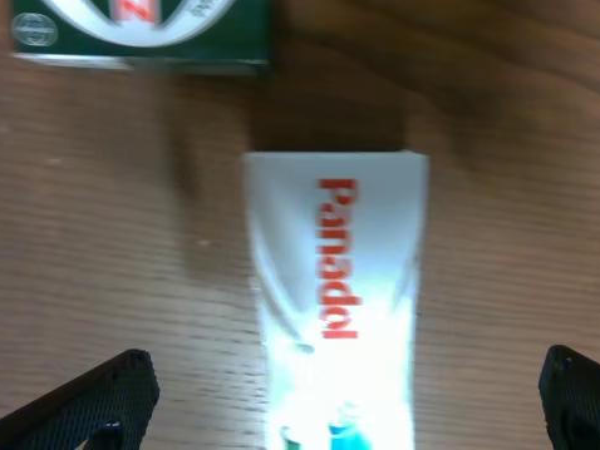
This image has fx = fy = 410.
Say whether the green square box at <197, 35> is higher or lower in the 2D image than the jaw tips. The green square box at <197, 35> is higher in the 2D image.
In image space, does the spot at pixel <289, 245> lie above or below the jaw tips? In the camera image, the spot at pixel <289, 245> is above the jaw tips.
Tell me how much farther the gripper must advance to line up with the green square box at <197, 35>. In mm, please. Looks like 43 millimeters.
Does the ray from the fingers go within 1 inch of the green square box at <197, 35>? no
